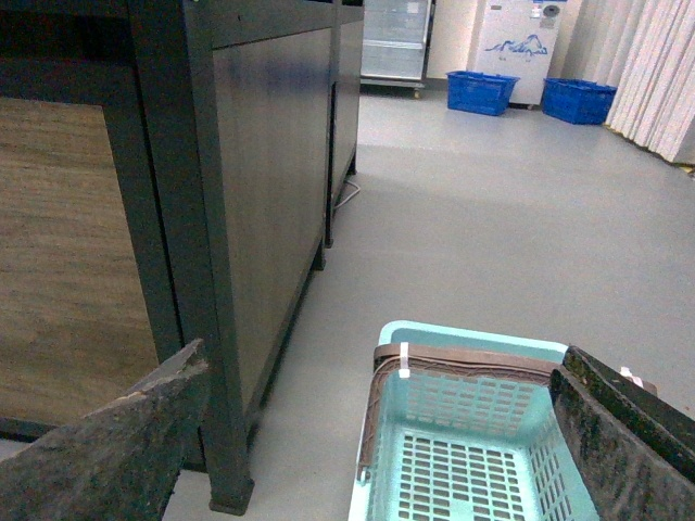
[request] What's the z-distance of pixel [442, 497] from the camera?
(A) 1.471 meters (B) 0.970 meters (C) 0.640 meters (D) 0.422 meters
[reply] C
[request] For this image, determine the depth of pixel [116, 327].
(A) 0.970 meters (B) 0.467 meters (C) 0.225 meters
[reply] B
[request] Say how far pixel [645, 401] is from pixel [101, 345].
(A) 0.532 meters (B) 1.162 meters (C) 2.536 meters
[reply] A
